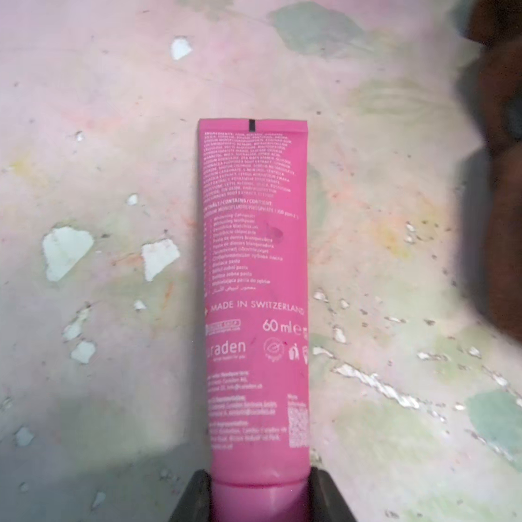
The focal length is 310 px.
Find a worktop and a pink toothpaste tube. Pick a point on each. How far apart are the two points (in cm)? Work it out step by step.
Worktop: pixel (16, 191), depth: about 12.0 cm
Pink toothpaste tube: pixel (255, 297), depth: about 9.6 cm
Offset across the image: about 10.0 cm
Depth offset = 12.0 - 9.6 = 2.4 cm
Distance = sqrt(offset across the image^2 + depth offset^2) = sqrt(10.0^2 + 2.4^2) = 10.3 cm
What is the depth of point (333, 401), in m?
0.109
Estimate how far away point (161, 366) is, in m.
0.109
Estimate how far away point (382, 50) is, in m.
0.144
